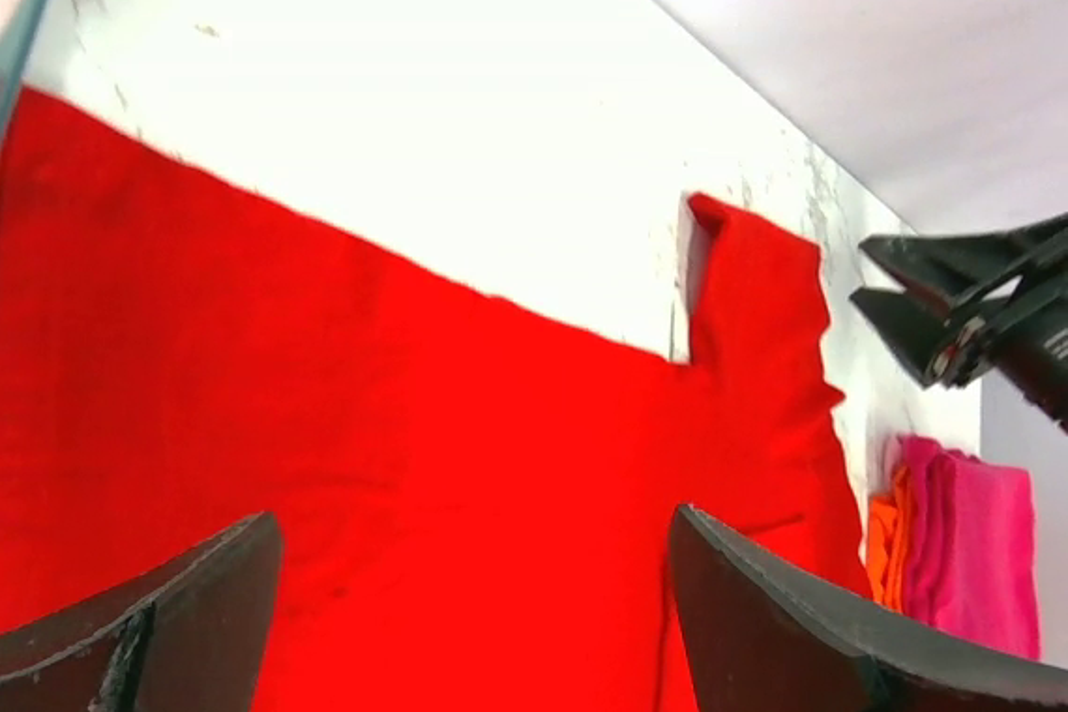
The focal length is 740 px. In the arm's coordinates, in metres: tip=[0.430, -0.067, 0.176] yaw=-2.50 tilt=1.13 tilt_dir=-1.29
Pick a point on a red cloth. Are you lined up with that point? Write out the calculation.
Red cloth: pixel (175, 356)
Where the gripper would land, going straight down: (221, 535)
Gap right in the picture ≈ -0.021 m
Gap up in the picture ≈ 0.066 m
Picture right, in the arm's axes = (cos(yaw), sin(yaw)) = (cos(-2.50), sin(-2.50)) = (-0.801, -0.598)
Picture up, in the arm's axes = (-sin(yaw), cos(yaw)) = (0.598, -0.801)
Move = gap right × picture right + gap up × picture up = -0.021 × (-0.801, -0.598) + 0.066 × (0.598, -0.801) = (0.056, -0.040) m
New position = tip + move = (0.430, -0.067) + (0.056, -0.040) = (0.486, -0.107) m
Distance to move = √(0.056² + (-0.040)²) = 0.069 m
Lined up (within 0.02 m)? 0.069 ≥ 0.02, so no
